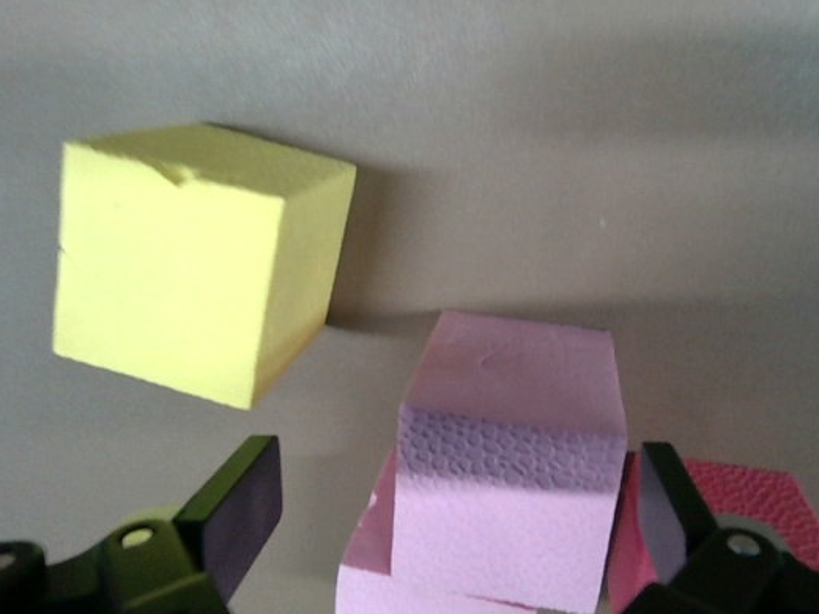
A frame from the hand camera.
Where along the depth axis is the pink foam cube at x=511, y=480, counting from the camera in millimeters?
Approx. 163 mm
Does aligning the hand with the pink foam cube at x=511, y=480 involve moving right?
Yes
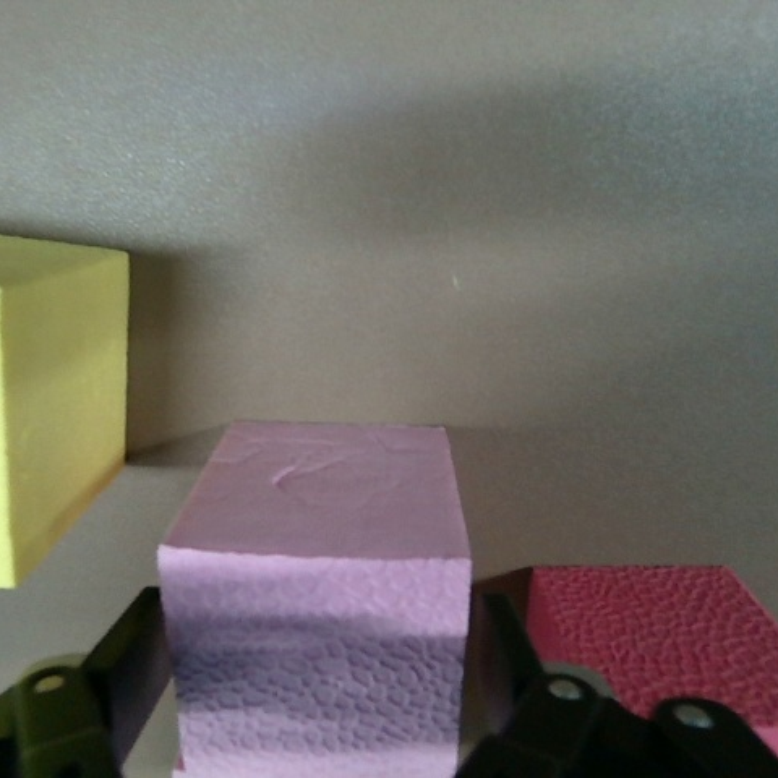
Where along the depth axis is the red block at x=684, y=649, counting from the camera in millimeters?
Approx. 156 mm
Does aligning the hand with the red block at x=684, y=649 involve moving right?
Yes
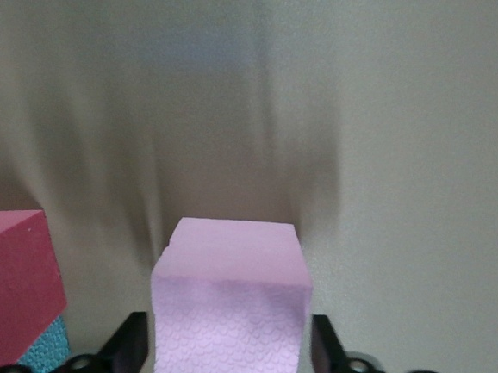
Where along the depth axis is the pink block, counting from the camera in millimeters?
Approx. 122 mm
